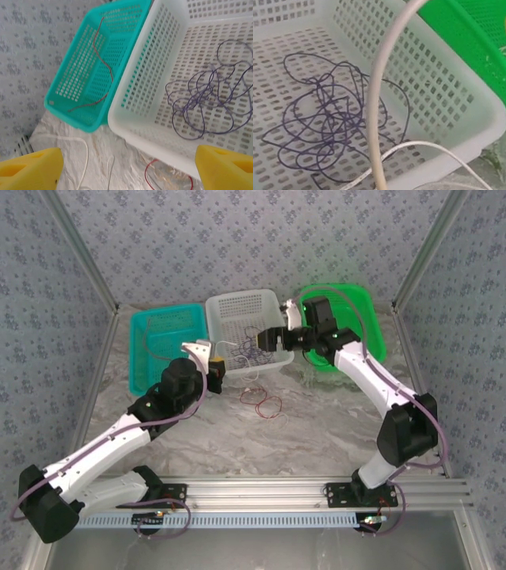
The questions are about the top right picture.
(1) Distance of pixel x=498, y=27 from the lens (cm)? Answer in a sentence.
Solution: In this image, the depth of pixel x=498, y=27 is roughly 62.7 cm.
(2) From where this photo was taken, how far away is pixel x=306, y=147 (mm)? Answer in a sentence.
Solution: The range from the camera to pixel x=306, y=147 is 398 mm.
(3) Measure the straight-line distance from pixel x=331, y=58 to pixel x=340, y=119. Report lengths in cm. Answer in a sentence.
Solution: The distance from pixel x=331, y=58 to pixel x=340, y=119 is 10.4 cm.
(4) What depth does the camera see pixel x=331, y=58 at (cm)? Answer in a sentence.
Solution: The camera is separated from pixel x=331, y=58 by 49.7 cm.
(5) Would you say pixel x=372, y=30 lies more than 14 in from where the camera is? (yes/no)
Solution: yes
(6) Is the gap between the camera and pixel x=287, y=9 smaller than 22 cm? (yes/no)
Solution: no
